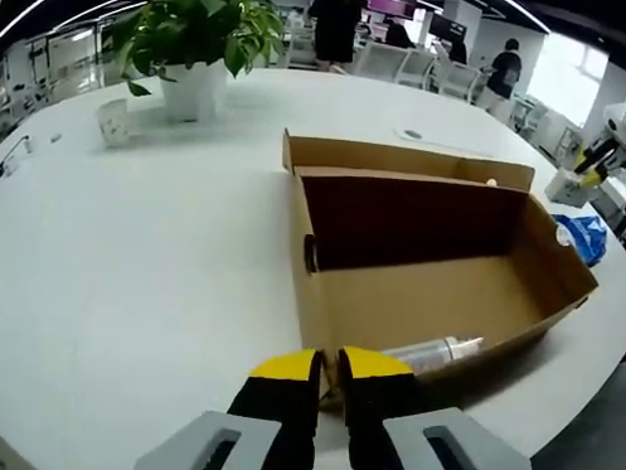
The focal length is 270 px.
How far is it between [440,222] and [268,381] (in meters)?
0.24

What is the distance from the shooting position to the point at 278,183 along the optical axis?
0.34m

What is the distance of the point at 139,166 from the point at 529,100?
535.5 centimetres

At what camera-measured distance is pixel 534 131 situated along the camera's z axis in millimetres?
3215

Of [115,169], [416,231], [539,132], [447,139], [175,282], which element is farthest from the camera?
[539,132]

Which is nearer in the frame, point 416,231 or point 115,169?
point 416,231

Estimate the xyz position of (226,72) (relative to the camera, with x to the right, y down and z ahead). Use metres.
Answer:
(-0.184, -0.329, 0.451)

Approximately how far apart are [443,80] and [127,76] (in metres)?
3.26

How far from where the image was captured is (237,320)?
206 mm

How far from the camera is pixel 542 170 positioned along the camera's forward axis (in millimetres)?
582

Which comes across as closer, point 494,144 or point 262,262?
point 262,262

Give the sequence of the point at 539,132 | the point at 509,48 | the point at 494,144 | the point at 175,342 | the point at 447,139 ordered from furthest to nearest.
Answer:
the point at 539,132 > the point at 509,48 > the point at 494,144 > the point at 447,139 > the point at 175,342

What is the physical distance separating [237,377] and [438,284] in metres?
0.21

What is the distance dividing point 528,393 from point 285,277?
275 mm

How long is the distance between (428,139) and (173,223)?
1.751 ft

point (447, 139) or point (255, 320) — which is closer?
point (255, 320)

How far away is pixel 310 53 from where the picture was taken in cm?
250.2

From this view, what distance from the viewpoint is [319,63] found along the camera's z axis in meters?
2.45

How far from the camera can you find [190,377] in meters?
0.17

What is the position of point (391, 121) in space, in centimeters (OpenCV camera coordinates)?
(18.4, -27.2, 57.7)

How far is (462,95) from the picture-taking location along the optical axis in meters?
2.65

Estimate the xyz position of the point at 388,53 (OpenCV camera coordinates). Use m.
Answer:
(0.567, -1.425, 1.676)

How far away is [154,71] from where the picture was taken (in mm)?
364
